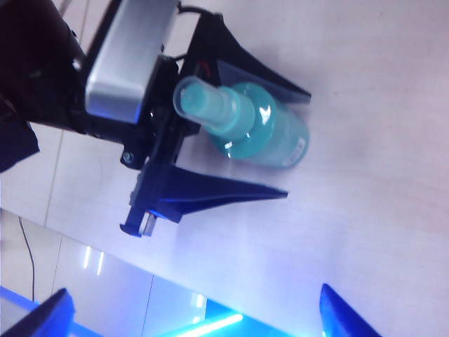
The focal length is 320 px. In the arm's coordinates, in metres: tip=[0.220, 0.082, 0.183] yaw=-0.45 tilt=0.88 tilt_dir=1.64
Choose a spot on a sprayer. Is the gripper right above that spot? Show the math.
Sprayer: at (270, 137)
Where the gripper would land: (330, 257)
Error right in the image ≈ -0.013 m
Error up in the image ≈ 0.070 m
Image right, in the arm's axes = (cos(yaw), sin(yaw)) = (cos(-0.45), sin(-0.45)) = (0.900, -0.435)
Image up, in the arm's axes = (-sin(yaw), cos(yaw)) = (0.435, 0.900)
Move = error right · image right + error up · image up = -0.013 · (0.900, -0.435) + 0.070 · (0.435, 0.900) = (0.019, 0.069) m
Target = tip + move = (0.220, 0.082) + (0.019, 0.069) = (0.239, 0.151) m
Distance to move = √(0.019² + 0.069²) = 0.072 m
Lined up (within 0.02 m)? 0.072 ≥ 0.02, so no
